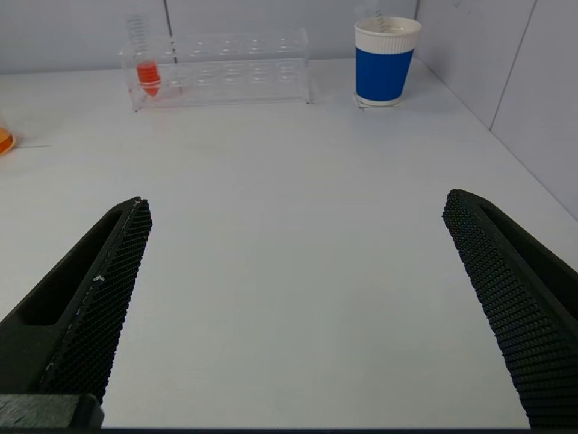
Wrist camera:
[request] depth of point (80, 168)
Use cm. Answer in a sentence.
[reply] Its depth is about 40.5 centimetres.
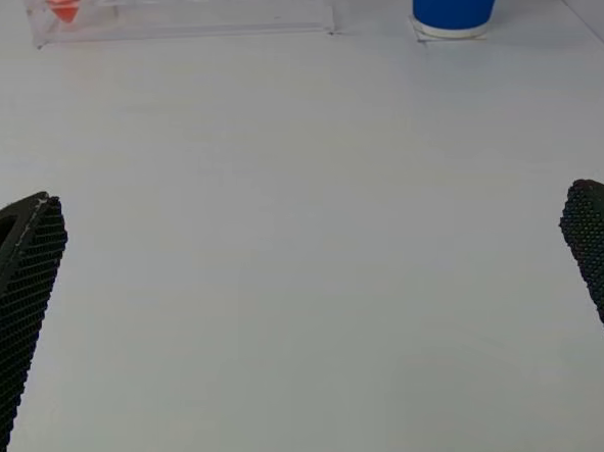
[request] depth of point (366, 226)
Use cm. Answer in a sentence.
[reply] Its depth is about 34.0 centimetres.
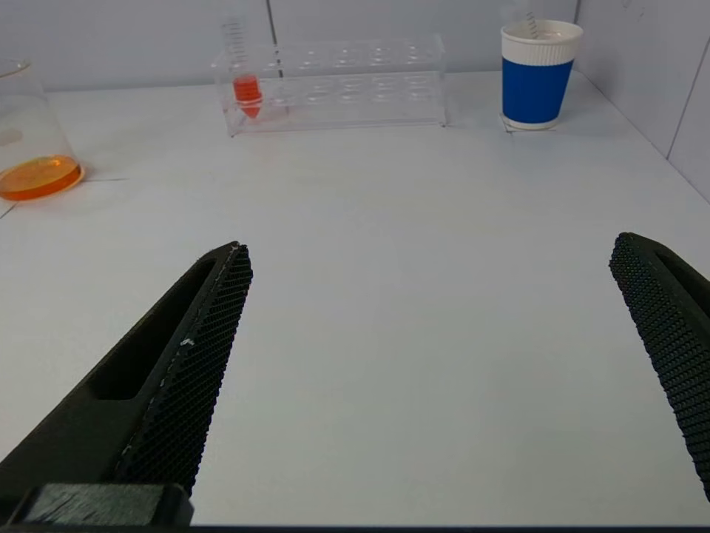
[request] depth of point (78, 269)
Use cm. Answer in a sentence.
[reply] Its depth is about 37.0 centimetres.
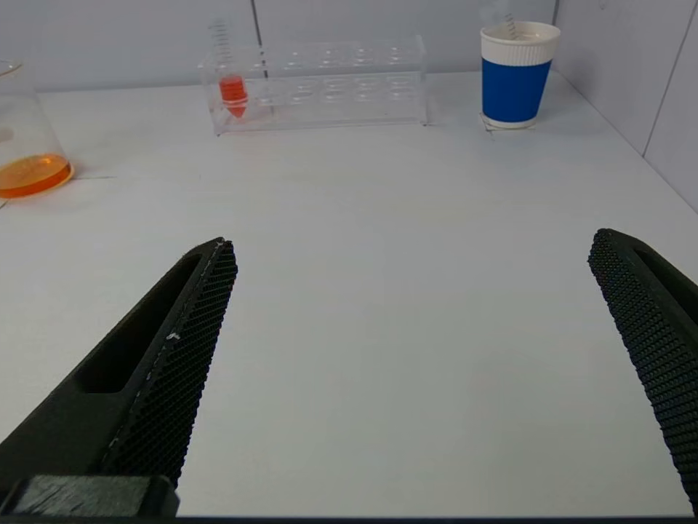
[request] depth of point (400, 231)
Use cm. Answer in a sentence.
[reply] Its depth is about 36.9 centimetres.
